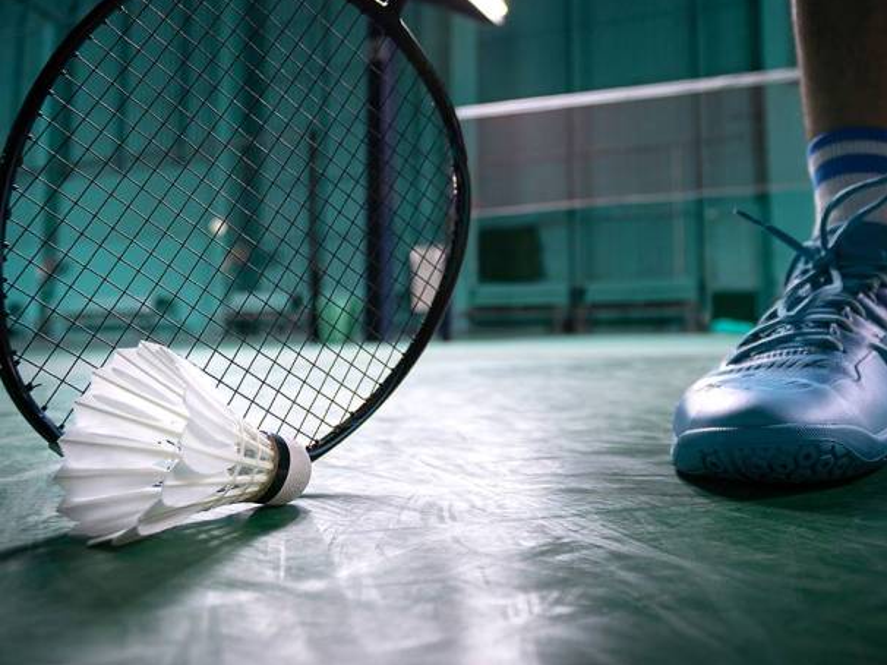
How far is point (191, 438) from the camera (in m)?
0.416
